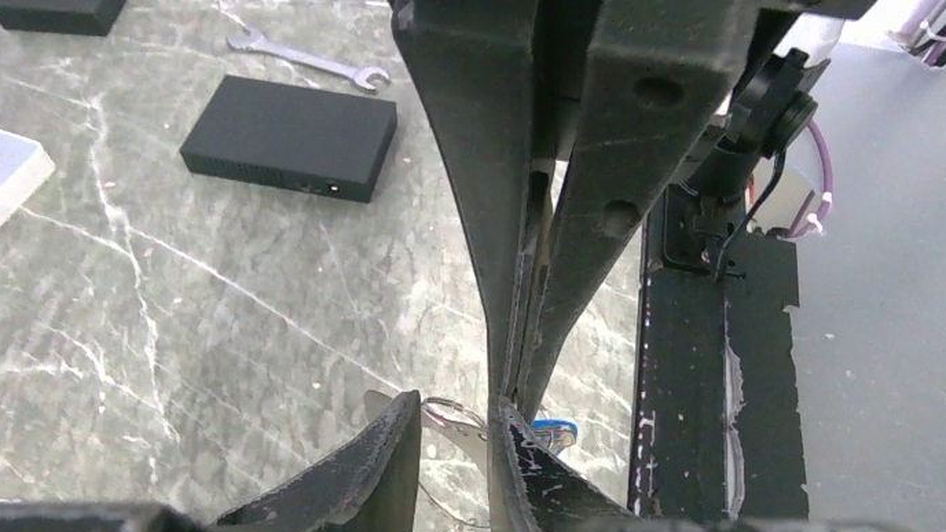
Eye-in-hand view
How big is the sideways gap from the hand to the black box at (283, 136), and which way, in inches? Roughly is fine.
6 inches left.

